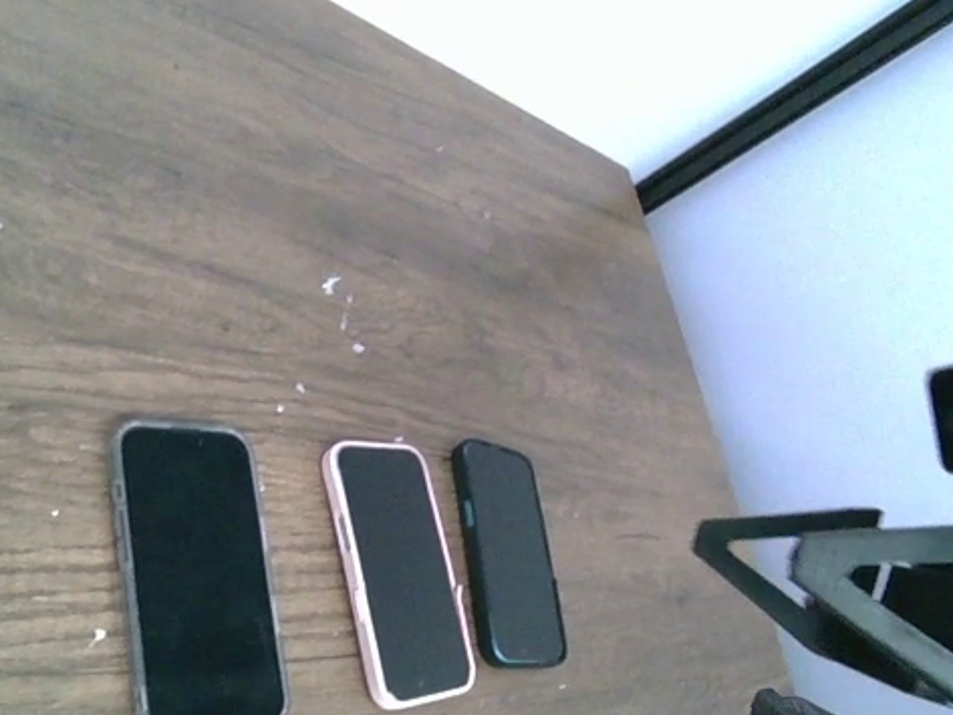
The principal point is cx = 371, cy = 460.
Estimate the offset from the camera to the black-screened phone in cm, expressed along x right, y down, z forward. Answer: (-8.2, 5.6, 37.2)
